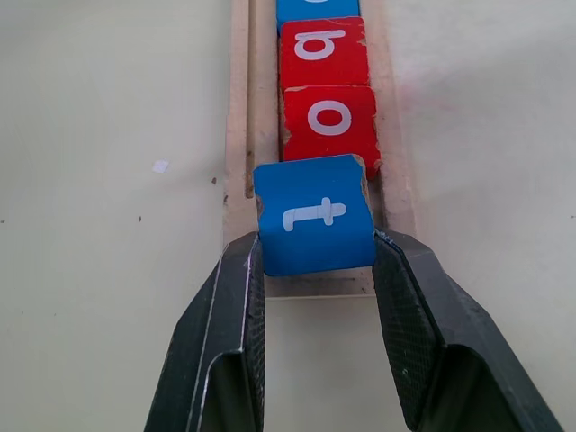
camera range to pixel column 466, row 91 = 12.8 cm.
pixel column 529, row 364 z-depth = 9.8 cm.
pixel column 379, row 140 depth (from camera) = 11.9 cm.
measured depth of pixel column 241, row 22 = 14.0 cm.
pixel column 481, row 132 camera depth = 12.2 cm.
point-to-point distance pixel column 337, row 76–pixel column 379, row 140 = 2.7 cm.
